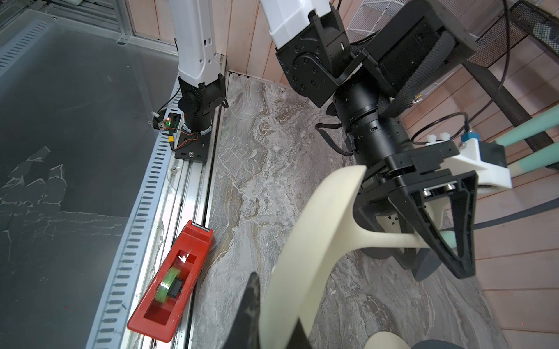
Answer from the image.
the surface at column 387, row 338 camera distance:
39cm
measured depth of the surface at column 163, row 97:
52cm
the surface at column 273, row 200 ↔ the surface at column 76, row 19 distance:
75cm
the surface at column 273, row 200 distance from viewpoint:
47cm
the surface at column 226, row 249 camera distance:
39cm
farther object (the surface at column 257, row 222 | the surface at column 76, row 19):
the surface at column 76, row 19
